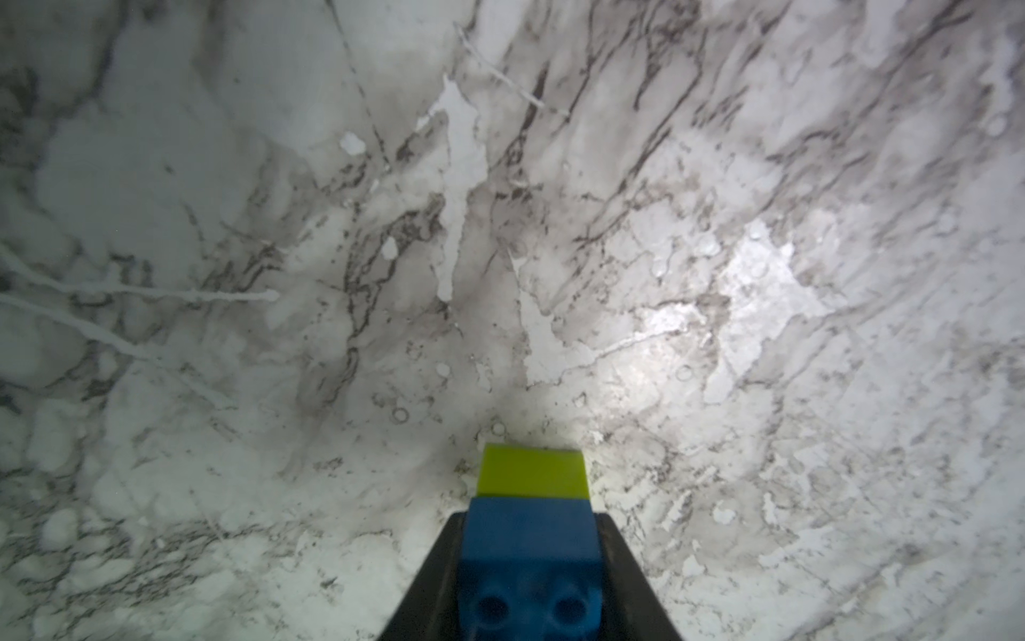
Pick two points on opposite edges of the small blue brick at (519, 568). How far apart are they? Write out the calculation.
Real span ≈ 2.8 cm
Endpoints: (459, 568), (601, 568)
Span in the image = 601 - 459 = 142 px
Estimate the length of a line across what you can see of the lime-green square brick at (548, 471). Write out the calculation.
Real span ≈ 2.9 cm
Endpoints: (481, 470), (585, 472)
Span in the image = sqrt((585 - 481)^2 + (472 - 470)^2) = 104 px
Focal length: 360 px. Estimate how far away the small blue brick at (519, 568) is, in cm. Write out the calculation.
Distance from the camera = focal length * real span / span in the image = 360 * 2.8 / 142 = 7.1 cm
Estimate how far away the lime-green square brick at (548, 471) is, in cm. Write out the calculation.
Distance from the camera = focal length * real span / span in the image = 360 * 2.9 / 104 = 10.0 cm
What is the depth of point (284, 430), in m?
0.11
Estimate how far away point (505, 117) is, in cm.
7.8
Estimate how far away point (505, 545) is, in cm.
7.3
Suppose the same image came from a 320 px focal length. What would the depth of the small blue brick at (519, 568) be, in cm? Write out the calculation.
Distance from the camera = focal length * real span / span in the image = 320 * 2.8 / 142 = 6.3 cm
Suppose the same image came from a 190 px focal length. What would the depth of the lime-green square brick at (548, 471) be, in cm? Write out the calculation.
Distance from the camera = focal length * real span / span in the image = 190 * 2.9 / 104 = 5.3 cm
